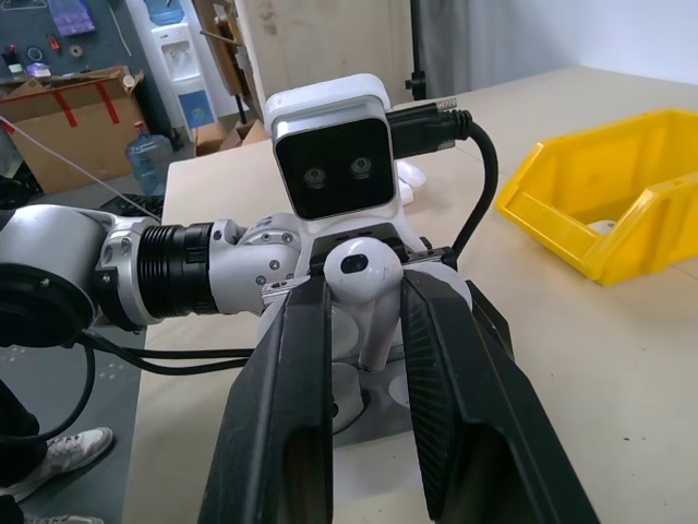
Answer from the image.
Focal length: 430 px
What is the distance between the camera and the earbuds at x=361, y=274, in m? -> 0.097 metres
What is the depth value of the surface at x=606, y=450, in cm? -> 22.4 centimetres
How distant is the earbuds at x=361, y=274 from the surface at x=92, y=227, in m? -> 0.212 metres
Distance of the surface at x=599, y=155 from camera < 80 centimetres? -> yep
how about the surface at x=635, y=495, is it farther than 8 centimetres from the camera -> yep
